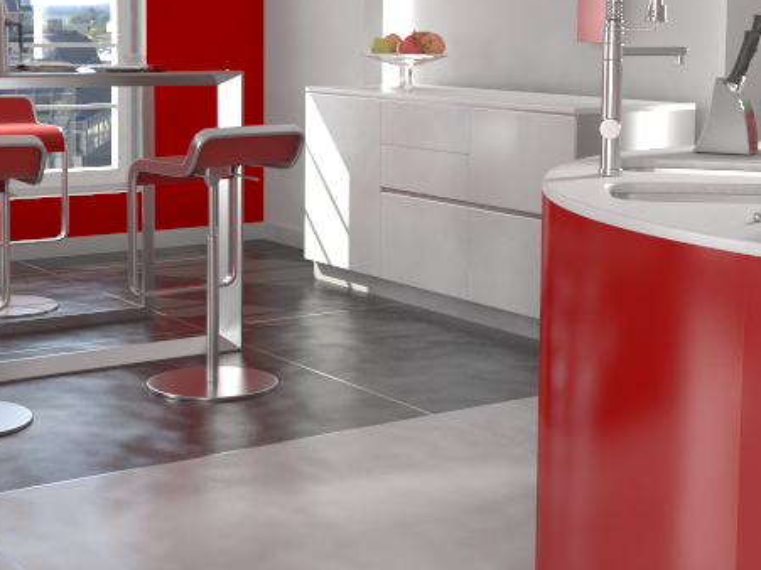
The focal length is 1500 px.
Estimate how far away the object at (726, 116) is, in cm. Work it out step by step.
Edges: (724, 78), (724, 154)
Real size ≈ 18.1 cm
Size in pixels = 154 - 78 = 76 px
Distance = focal length × real size / size in pixels = 1500 × 18.1 / 76 = 357.2 cm
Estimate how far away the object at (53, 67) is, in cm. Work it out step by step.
Edges: (20, 66), (78, 67)
Real size ≈ 20.3 cm
Size in pixels = √((78 - 20)² + (67 - 66)²) = 58 px
Distance = focal length × real size / size in pixels = 1500 × 20.3 / 58 = 525.0 cm
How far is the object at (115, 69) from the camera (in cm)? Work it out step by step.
Edges: (87, 68), (149, 69)
Real size ≈ 21.3 cm
Size in pixels = √((149 - 87)² + (69 - 68)²) = 62 px
Distance = focal length × real size / size in pixels = 1500 × 21.3 / 62 = 515.3 cm
